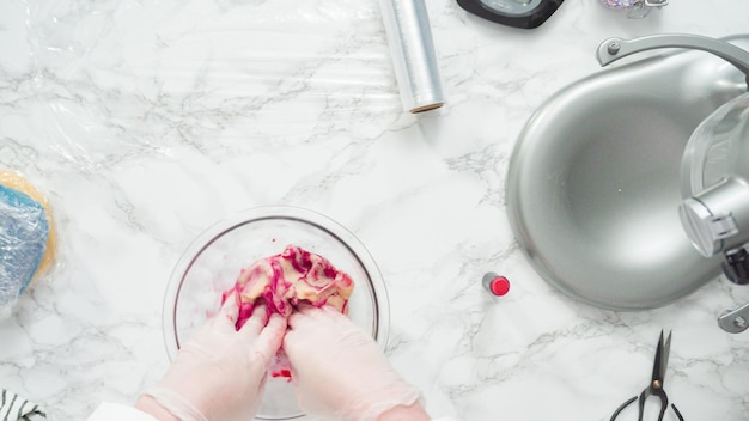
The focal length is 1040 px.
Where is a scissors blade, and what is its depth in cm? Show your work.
Position in the image: (661, 359)
Edge pixels: (657, 384), (669, 331)
Apparent span = √((669 − 657)² + (384 − 331)²) = 54 px
Actual span ≈ 5.7 cm
Distance from the camera = focal length × actual span ÷ apparent span = 1040 × 5.7 ÷ 54 = 109.8 cm
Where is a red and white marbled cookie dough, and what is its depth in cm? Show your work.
Position in the image: (290, 288)
Edge pixels: (221, 300), (347, 274)
Apparent span = √((347 − 221)² + (300 − 274)²) = 129 px
Actual span ≈ 12.7 cm
Distance from the camera = focal length × actual span ÷ apparent span = 1040 × 12.7 ÷ 129 = 102.4 cm
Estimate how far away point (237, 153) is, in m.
1.084
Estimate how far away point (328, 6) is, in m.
1.092
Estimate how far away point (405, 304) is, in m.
1.095
